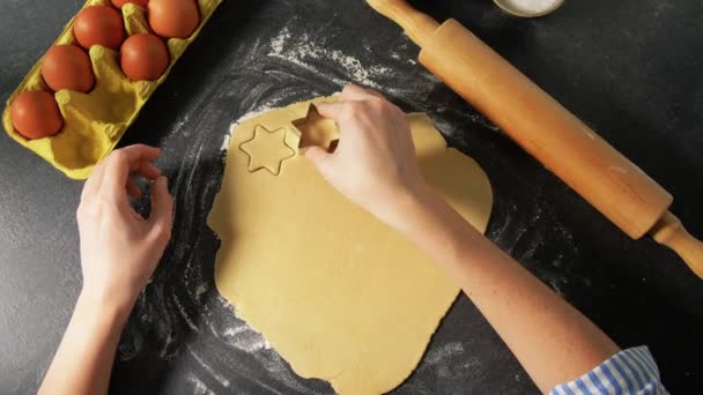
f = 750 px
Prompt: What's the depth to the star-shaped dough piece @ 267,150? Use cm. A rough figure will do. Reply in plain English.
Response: The distance from the camera to the star-shaped dough piece @ 267,150 is 66 centimeters.

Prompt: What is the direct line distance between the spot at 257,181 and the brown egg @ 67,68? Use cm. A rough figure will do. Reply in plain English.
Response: The distance from the spot at 257,181 to the brown egg @ 67,68 is 19 centimeters.

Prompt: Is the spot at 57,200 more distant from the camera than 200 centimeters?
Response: nope

